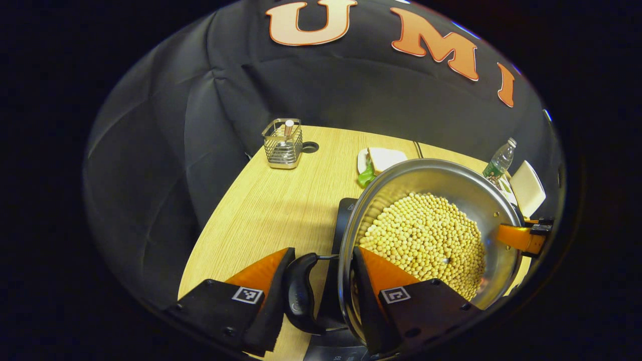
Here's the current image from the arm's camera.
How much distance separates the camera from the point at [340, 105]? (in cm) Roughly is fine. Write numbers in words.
forty-nine centimetres
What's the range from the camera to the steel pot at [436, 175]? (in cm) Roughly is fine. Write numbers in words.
eighteen centimetres
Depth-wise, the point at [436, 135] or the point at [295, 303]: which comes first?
the point at [295, 303]
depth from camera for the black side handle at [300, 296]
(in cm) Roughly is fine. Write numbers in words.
eight centimetres
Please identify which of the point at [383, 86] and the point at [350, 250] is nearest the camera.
the point at [350, 250]
